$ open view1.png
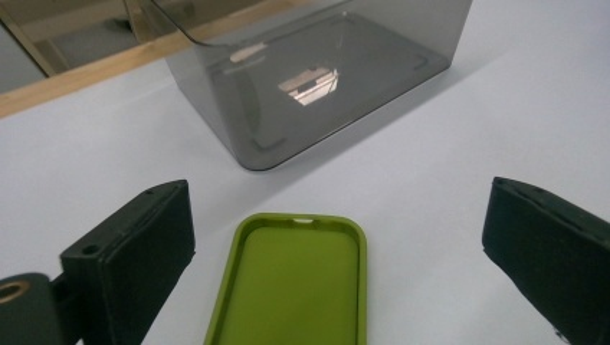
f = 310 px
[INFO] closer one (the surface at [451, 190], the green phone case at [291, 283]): green phone case at [291, 283]
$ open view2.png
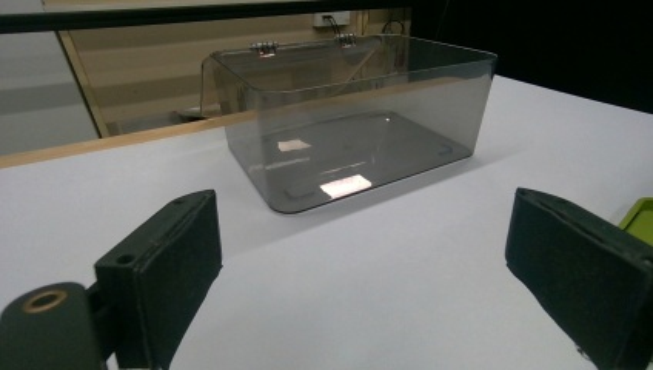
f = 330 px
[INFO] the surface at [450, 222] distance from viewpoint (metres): 0.25
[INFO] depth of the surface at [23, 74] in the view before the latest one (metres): 1.09
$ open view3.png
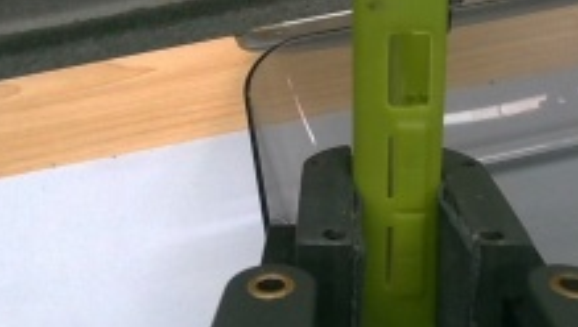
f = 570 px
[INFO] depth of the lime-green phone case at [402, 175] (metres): 0.09
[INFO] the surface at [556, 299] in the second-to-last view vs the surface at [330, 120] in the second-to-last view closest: surface at [556, 299] in the second-to-last view
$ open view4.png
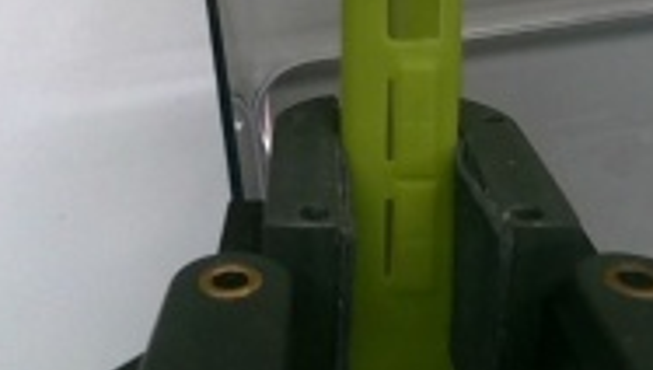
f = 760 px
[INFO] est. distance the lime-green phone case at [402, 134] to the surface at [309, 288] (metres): 0.02
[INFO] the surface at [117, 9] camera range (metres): 0.23
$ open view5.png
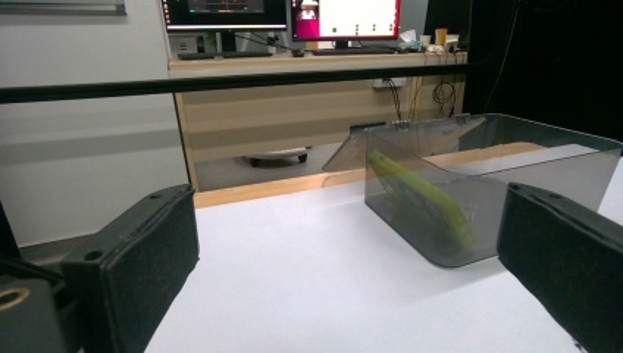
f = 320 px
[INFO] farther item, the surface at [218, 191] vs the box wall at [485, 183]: surface at [218, 191]
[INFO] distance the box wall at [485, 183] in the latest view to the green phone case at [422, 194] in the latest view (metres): 0.06
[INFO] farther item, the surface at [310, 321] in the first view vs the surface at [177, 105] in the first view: surface at [177, 105] in the first view
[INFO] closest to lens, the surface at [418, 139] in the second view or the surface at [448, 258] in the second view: surface at [448, 258] in the second view
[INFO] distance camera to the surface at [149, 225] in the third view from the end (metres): 0.27
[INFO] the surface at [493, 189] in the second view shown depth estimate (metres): 0.29
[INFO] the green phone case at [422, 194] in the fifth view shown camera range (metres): 0.30
